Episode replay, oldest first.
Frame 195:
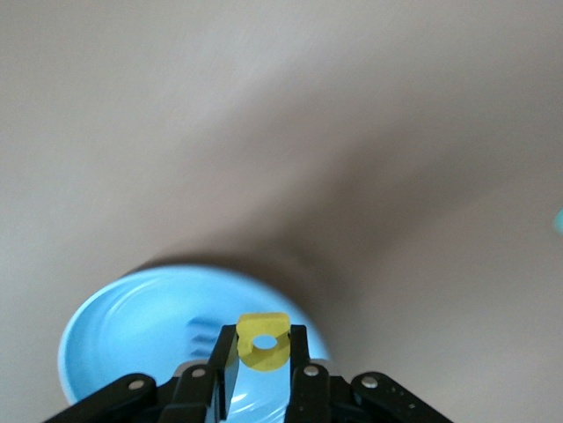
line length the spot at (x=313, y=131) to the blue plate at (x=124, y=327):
198 millimeters
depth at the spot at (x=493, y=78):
200 millimeters
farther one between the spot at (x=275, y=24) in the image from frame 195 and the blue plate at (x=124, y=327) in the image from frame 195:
The blue plate at (x=124, y=327) in the image from frame 195
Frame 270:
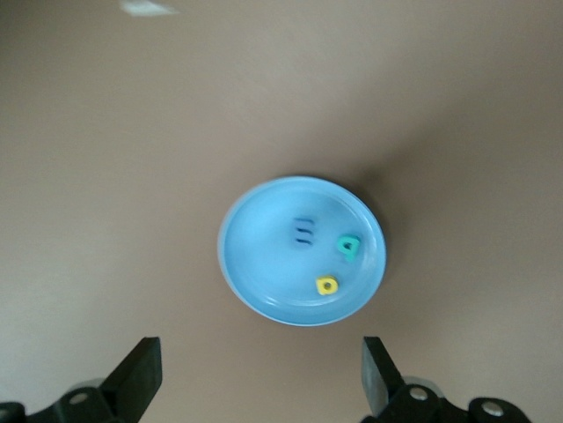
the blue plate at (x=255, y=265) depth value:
435 millimeters
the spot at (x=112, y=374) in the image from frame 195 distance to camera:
268 millimeters
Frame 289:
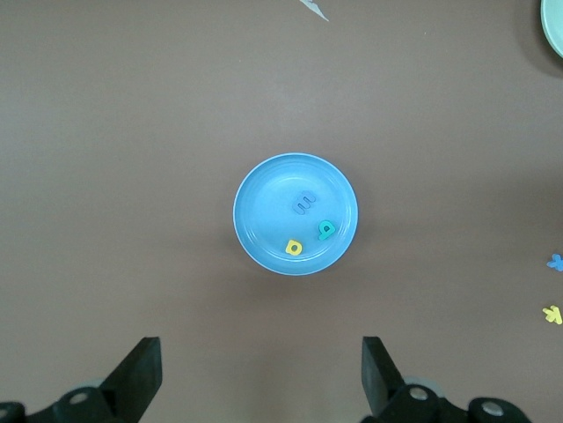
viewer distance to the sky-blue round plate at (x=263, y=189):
552 millimeters
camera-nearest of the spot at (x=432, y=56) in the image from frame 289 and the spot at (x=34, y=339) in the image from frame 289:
The spot at (x=432, y=56) in the image from frame 289
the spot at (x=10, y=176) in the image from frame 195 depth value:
223 millimeters
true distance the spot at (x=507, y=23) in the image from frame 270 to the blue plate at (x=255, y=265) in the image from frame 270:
368 millimeters
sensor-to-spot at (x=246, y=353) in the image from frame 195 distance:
147 millimeters
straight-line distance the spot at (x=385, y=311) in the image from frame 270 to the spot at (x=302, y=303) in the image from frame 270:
109 millimeters
